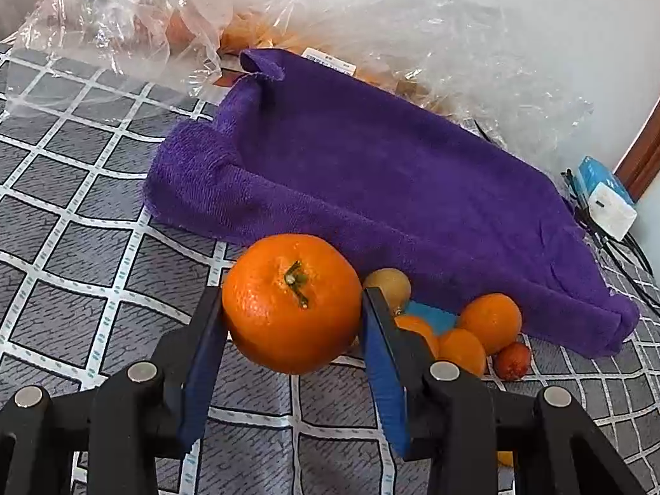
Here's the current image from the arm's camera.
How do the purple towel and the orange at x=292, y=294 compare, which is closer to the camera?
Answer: the orange
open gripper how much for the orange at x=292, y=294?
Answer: 3.8 centimetres
